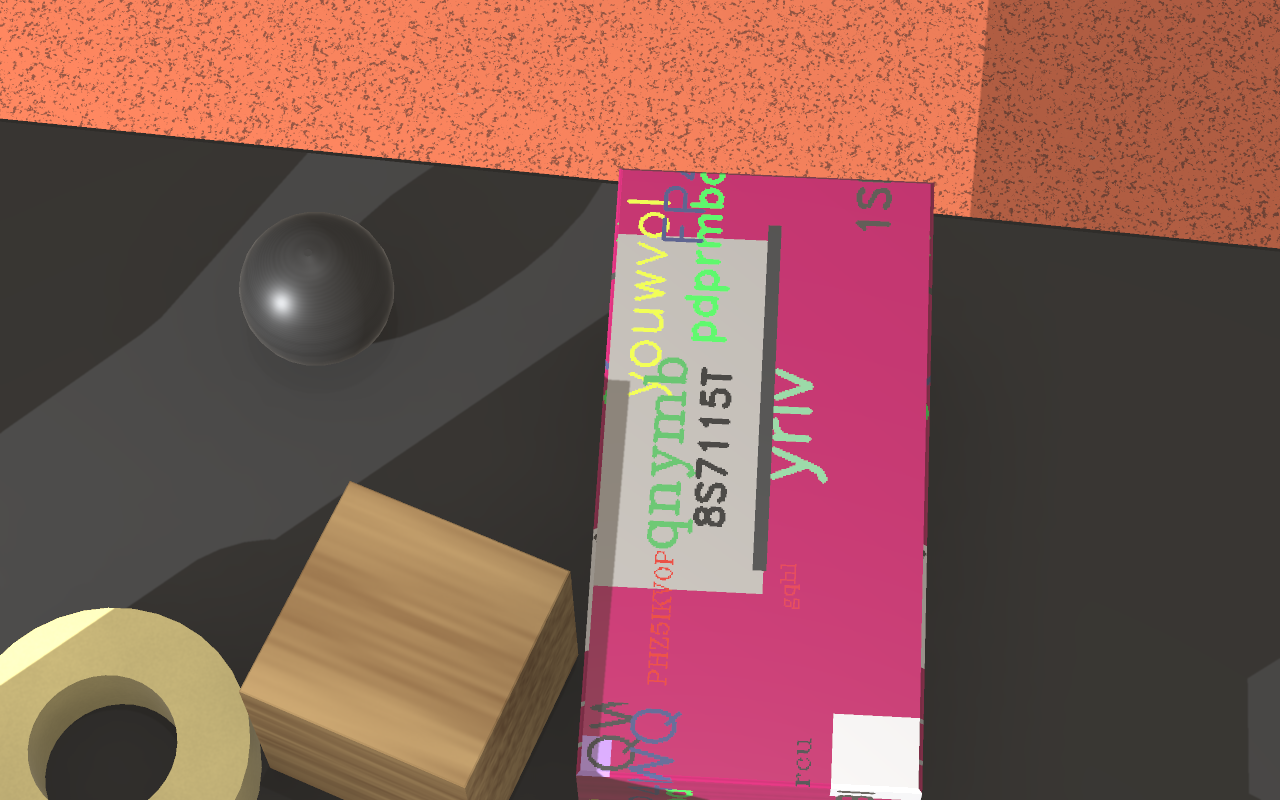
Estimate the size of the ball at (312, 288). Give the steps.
Actual size ≈ 3.4 cm
Opposite edges: (241, 302), (391, 274)
Apparent size = √((391 - 241)² + (302 - 274)²) = 153 px
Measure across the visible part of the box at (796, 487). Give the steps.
Actual size ≈ 6.6 cm
Opposite edges: (597, 483), (927, 490)
Apparent size = √((927 - 597)² + (490 - 483)²) = 330 px
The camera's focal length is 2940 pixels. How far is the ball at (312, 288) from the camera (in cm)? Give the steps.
Distance = focal length · actual size / apparent size = 2940 · 3.4 / 153 = 65.3 cm
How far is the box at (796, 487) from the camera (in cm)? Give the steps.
Distance = focal length · actual size / apparent size = 2940 · 6.6 / 330 = 58.8 cm
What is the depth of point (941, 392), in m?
0.682
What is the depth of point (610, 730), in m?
0.570
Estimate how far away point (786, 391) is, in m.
0.600
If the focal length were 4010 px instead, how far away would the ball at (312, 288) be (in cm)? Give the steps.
Distance = focal length · actual size / apparent size = 4010 · 3.4 / 153 = 89.1 cm
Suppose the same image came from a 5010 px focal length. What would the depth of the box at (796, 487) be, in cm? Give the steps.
Distance = focal length · actual size / apparent size = 5010 · 6.6 / 330 = 100.2 cm
